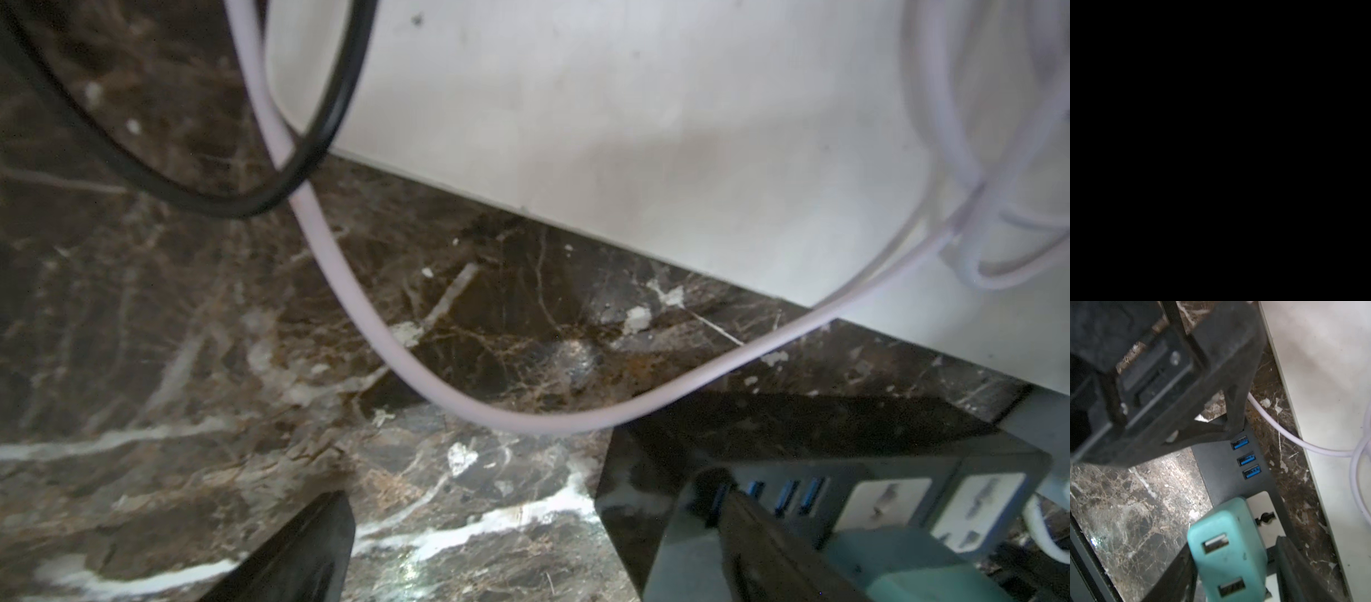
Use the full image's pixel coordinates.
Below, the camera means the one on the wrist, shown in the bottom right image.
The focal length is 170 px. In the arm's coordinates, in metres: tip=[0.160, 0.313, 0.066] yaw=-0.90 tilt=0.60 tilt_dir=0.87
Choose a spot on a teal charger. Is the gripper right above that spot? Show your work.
Teal charger: at (1226, 548)
Spot straight below the gripper: (1238, 546)
Offset right in the picture ≈ -0.002 m
Offset up in the picture ≈ 0.008 m
Picture right, in the arm's axes = (cos(yaw), sin(yaw)) = (cos(-0.90), sin(-0.90)) = (0.622, -0.783)
Picture up, in the arm's axes = (-sin(yaw), cos(yaw)) = (0.783, 0.622)
Move = offset right × picture right + offset up × picture up = -0.002 × (0.622, -0.783) + 0.008 × (0.783, 0.622) = (0.005, 0.007) m
New position = tip + move = (0.160, 0.313) + (0.005, 0.007) = (0.165, 0.320) m
Distance to move = √(0.005² + 0.007²) = 0.009 m
Lined up (within 0.02 m)? 0.009 < 0.02, so yes
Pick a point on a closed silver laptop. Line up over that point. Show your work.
Closed silver laptop: at (1336, 379)
Spot straight below the gripper: (1238, 546)
Offset right in the picture ≈ 0.073 m
Offset up in the picture ≈ 0.108 m
Picture right, in the arm's axes = (cos(yaw), sin(yaw)) = (cos(-0.90), sin(-0.90)) = (0.622, -0.783)
Picture up, in the arm's axes = (-sin(yaw), cos(yaw)) = (0.783, 0.622)
Move = offset right × picture right + offset up × picture up = 0.073 × (0.622, -0.783) + 0.108 × (0.783, 0.622) = (0.130, 0.010) m
New position = tip + move = (0.160, 0.313) + (0.130, 0.010) = (0.290, 0.323) m
Distance to move = √(0.130² + 0.010²) = 0.130 m
Lined up to begin with (within 0.02 m)? 0.130 ≥ 0.02, so no
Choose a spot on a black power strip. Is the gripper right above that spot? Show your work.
Black power strip: at (1223, 468)
Spot straight below the gripper: (1238, 546)
Offset right in the picture ≈ -0.014 m
Offset up in the picture ≈ 0.042 m
Picture right, in the arm's axes = (cos(yaw), sin(yaw)) = (cos(-0.90), sin(-0.90)) = (0.622, -0.783)
Picture up, in the arm's axes = (-sin(yaw), cos(yaw)) = (0.783, 0.622)
Move = offset right × picture right + offset up × picture up = -0.014 × (0.622, -0.783) + 0.042 × (0.783, 0.622) = (0.024, 0.037) m
New position = tip + move = (0.160, 0.313) + (0.024, 0.037) = (0.184, 0.350) m
Distance to move = √(0.024² + 0.037²) = 0.044 m
Lined up (within 0.02 m)? 0.044 ≥ 0.02, so no
